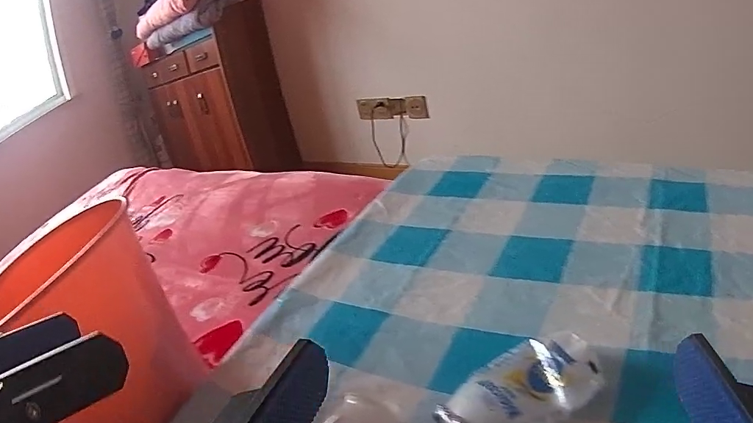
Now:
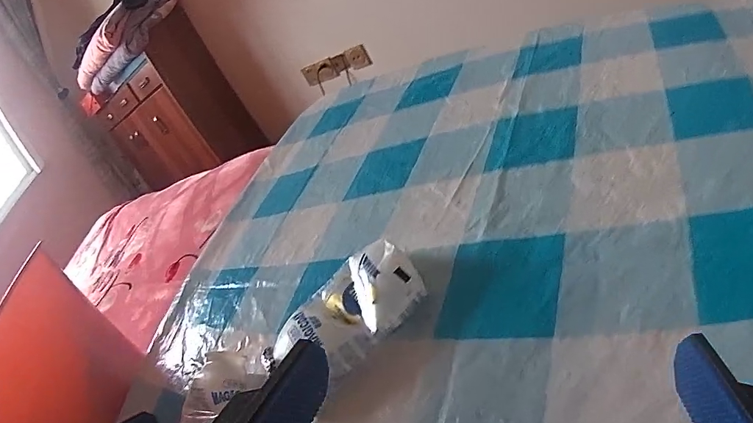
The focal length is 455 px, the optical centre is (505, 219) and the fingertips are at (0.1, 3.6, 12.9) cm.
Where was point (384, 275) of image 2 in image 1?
[580, 364]
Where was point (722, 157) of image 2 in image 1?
out of view
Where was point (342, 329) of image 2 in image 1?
[534, 403]
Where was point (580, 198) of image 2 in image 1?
[722, 331]
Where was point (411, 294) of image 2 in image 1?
[596, 383]
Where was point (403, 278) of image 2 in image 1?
[593, 370]
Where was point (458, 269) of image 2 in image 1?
[628, 369]
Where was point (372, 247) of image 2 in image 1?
[558, 336]
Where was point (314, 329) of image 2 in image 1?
[511, 399]
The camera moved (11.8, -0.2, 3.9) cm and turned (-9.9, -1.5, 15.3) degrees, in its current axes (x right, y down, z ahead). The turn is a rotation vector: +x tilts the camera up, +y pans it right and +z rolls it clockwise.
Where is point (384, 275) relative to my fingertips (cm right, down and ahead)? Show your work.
In image 1: (580, 364)
Lens distortion: small
Corrected for the turn = (580, 364) rotated by (9.9, 1.5, -15.3) degrees = (614, 257)
Parallax in x = 614 - 384 = 230 px
Pixels from centre = 614 - 505 = 109 px
Depth = (focal length * move right - pixels from centre * move ahead) / parallax = (455 * 11.8 - 109 * 3.9) / 230 = (5369 - 425.1) / 230 = 4943.9 / 230 = 21.5 cm
Right of the camera: about -5.9 cm
Down from the camera: about 2.7 cm
From the fingertips = (right, down, depth) - fingertips = (-5.9, 2.7, 21.5) - (0.1, 3.6, 12.9) = (-6.0, -0.9, 8.6) cm
Between the fingers? no
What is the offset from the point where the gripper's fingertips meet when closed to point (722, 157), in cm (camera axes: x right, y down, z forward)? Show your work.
In image 1: out of view, so can't triangulate
Depth by eye: about 20.7 cm
Right of the camera: about 10.8 cm
Down from the camera: about -3.1 cm
From the fingertips = (right, down, depth) - fingertips = (10.8, -3.1, 20.7) - (0.1, 3.6, 12.9) = (10.7, -6.7, 7.8) cm
Between the fingers? no
